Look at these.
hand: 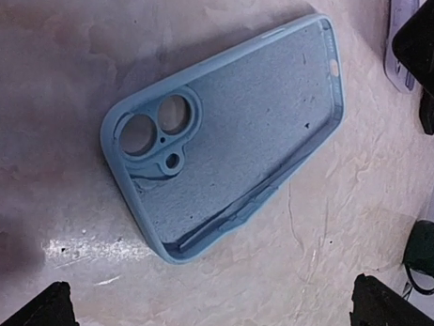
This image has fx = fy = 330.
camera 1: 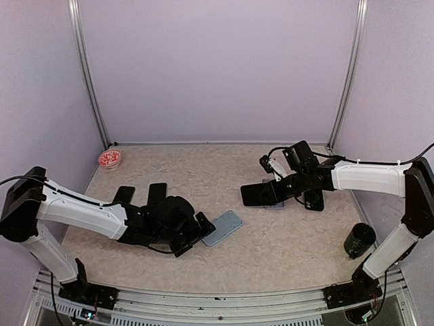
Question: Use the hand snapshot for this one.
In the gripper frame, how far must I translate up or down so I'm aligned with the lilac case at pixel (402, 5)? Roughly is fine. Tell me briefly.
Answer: Move 0.08m up.

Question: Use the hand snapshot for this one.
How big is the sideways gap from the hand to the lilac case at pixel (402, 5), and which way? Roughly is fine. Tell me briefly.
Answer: About 0.20m to the right.

